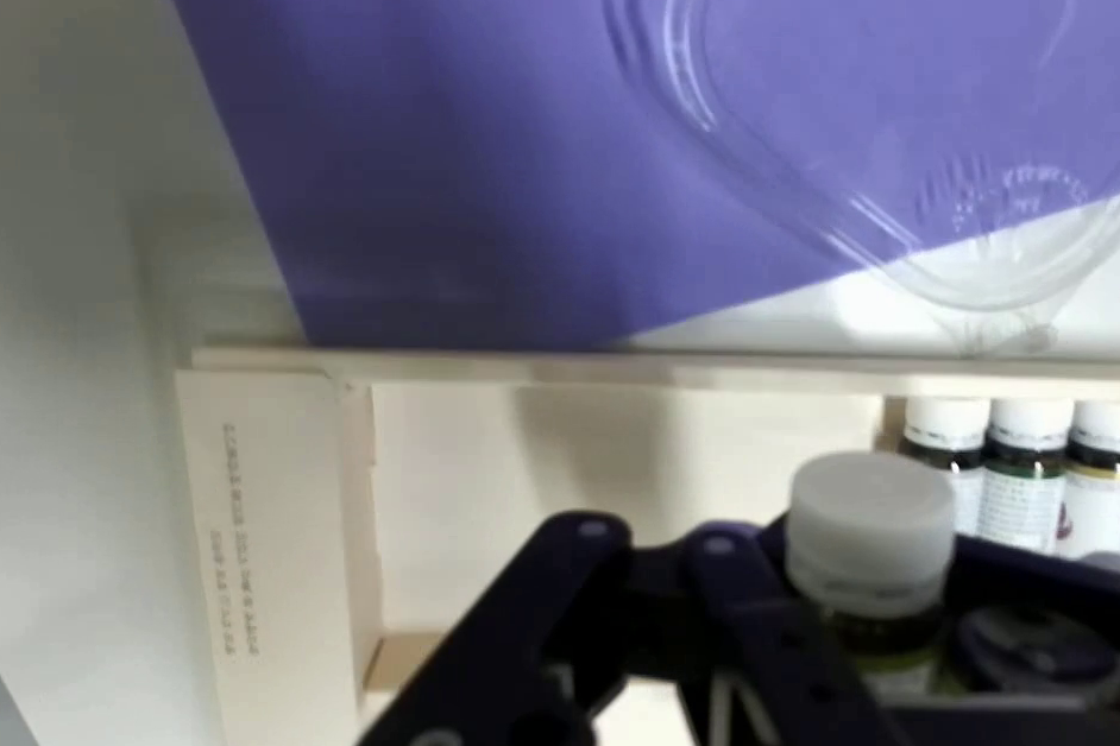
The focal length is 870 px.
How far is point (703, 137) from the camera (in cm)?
22.7
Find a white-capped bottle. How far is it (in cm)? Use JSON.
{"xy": [1032, 421], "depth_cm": 23.9}
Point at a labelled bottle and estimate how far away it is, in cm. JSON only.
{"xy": [1111, 423], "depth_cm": 24.3}
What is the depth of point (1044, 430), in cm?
24.0
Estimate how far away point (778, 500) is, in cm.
25.6
